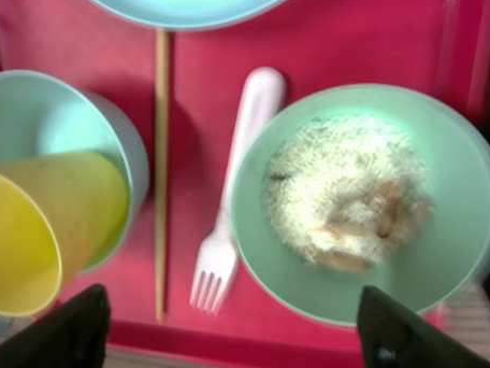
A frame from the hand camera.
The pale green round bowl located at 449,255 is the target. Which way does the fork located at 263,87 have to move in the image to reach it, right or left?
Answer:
right
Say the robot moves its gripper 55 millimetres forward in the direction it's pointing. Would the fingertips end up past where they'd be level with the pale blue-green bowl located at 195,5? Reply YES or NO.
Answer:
NO
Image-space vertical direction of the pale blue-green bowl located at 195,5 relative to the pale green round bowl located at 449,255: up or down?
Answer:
up
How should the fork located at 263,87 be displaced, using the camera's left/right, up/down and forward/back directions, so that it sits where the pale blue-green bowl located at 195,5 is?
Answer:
38 millimetres to the left; 43 millimetres up; 6 millimetres back
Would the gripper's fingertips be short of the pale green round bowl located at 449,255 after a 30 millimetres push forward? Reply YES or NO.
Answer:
YES
